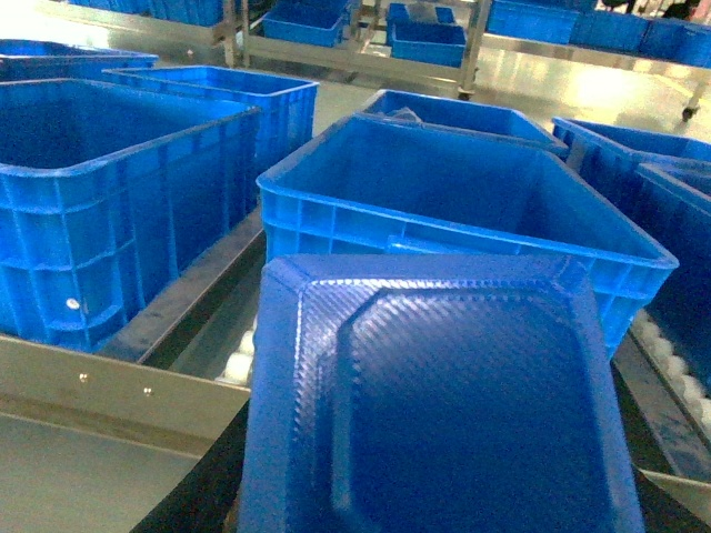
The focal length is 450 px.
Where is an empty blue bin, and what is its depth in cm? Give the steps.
Pixel: (334, 228)
Opposite edges: (275, 167), (664, 277)
Size in pixels = √((664 - 275)² + (277 - 167)²) = 404 px
Actual size ≈ 31.4 cm
Depth = focal length × actual size / size in pixels = 450 × 31.4 / 404 = 35.0 cm
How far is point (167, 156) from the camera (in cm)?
44.1
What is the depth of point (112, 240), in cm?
37.7
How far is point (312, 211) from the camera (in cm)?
34.7
